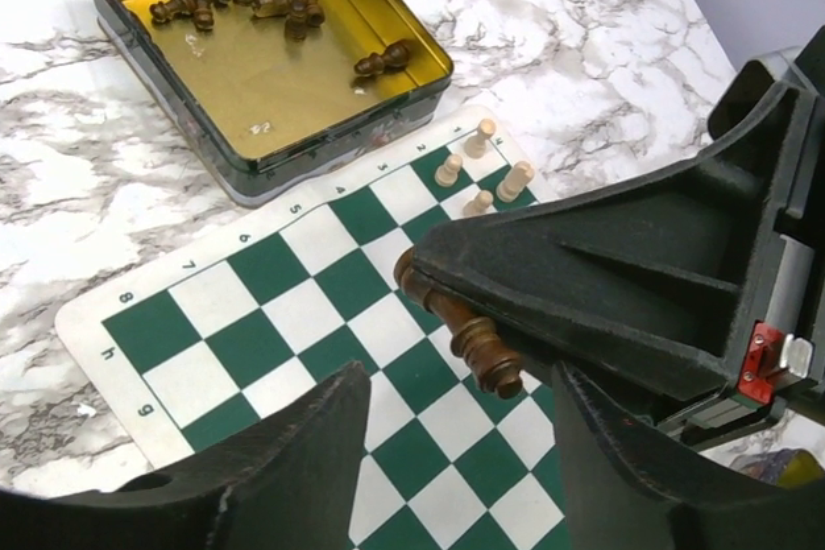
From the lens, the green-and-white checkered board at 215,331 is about thirty-three centimetres away.
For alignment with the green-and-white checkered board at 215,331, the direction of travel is left.
